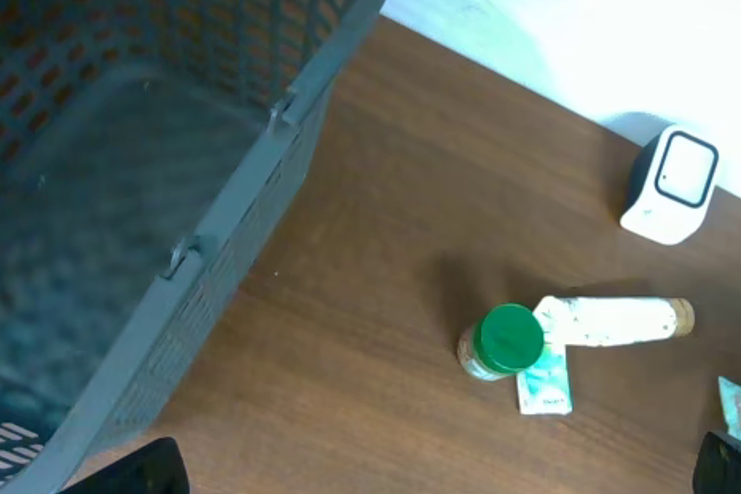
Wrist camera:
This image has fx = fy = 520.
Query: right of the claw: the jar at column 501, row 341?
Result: Yes.
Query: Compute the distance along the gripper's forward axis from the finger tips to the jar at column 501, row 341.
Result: About 35.4 centimetres.
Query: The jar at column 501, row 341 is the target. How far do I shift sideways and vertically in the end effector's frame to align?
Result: Right 5.3 centimetres and down 20.0 centimetres.
